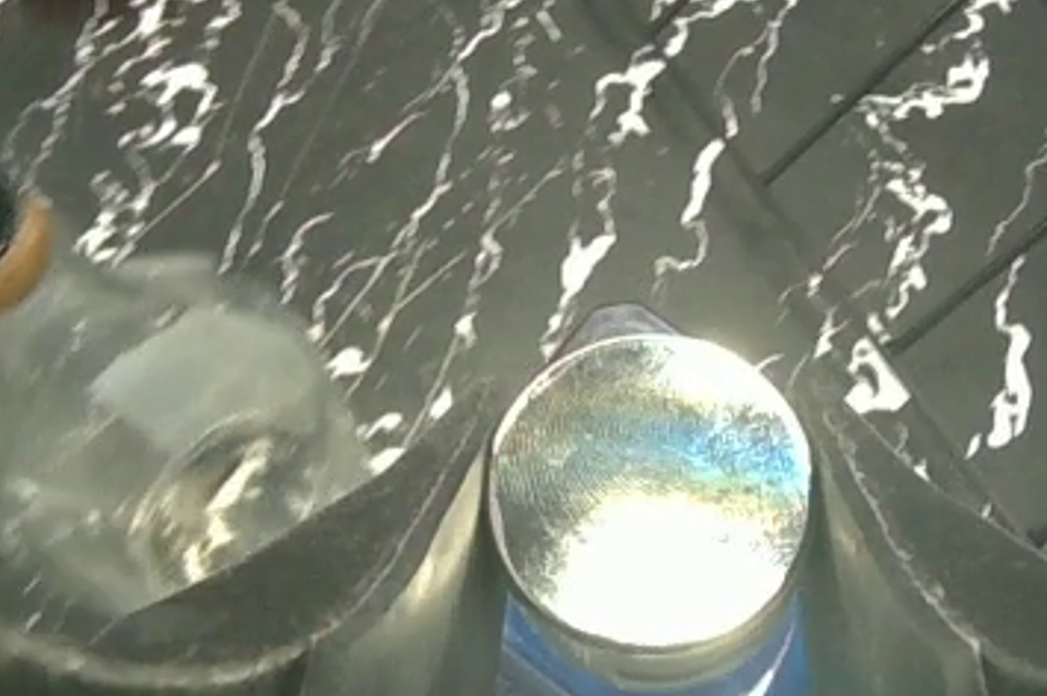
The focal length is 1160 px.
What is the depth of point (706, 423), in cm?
12.2
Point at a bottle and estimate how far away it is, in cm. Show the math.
Pixel: (650, 464)
Edges: (509, 606), (795, 603)
Size in pixels = sqrt((795 - 509)**2 + (606 - 603)**2) = 286 px
Actual size ~ 2.9 cm
Depth = focal length * actual size / size in pixels = 1160 * 2.9 / 286 = 11.8 cm
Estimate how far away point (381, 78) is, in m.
0.500
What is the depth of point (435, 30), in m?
0.513
